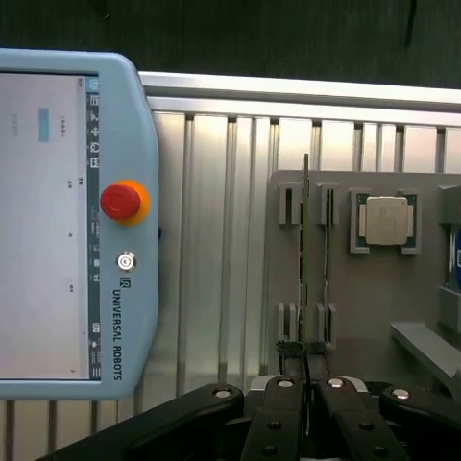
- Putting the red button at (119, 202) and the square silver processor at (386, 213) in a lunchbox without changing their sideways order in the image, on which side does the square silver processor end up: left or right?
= right
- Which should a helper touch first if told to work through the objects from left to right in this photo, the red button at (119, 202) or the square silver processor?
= the red button
